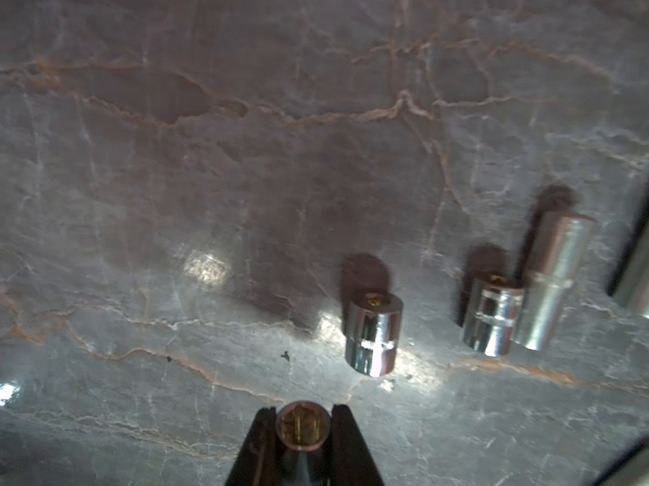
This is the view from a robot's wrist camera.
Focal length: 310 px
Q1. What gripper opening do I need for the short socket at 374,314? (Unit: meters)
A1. 0.019 m

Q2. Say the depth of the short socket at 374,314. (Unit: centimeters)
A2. 10.6 cm

